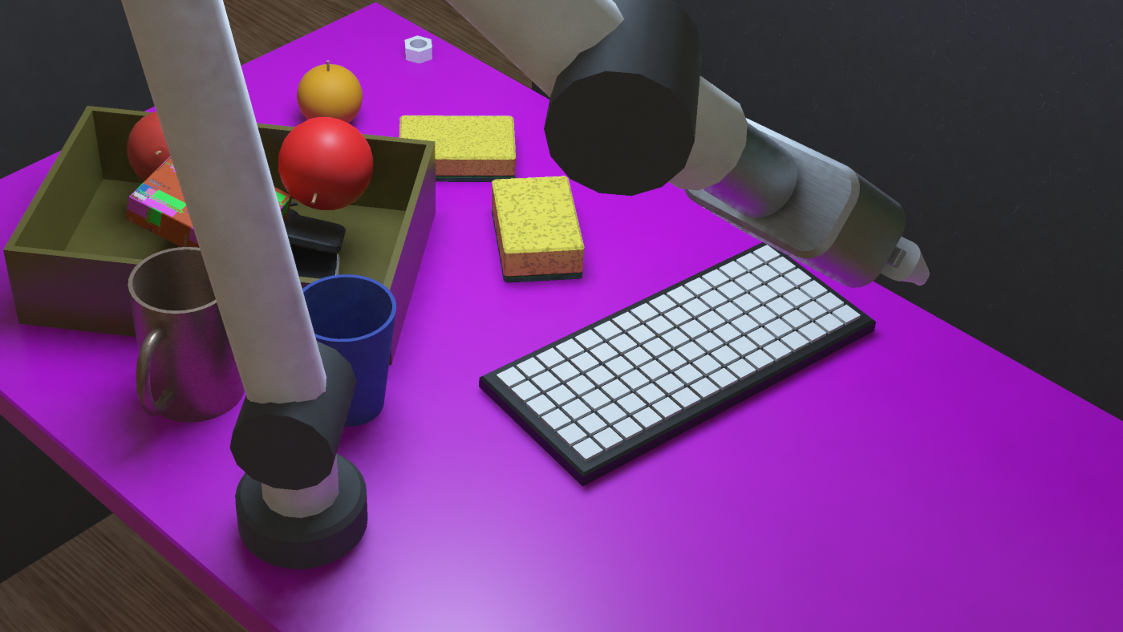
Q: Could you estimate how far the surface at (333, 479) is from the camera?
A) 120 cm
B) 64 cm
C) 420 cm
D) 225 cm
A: A
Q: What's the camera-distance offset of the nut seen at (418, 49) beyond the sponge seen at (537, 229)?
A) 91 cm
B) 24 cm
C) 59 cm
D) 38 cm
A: B
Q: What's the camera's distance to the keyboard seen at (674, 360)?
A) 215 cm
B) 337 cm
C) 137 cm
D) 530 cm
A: C
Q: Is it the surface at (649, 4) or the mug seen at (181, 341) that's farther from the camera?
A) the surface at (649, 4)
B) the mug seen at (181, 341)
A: B
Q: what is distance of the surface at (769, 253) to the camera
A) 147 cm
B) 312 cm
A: A
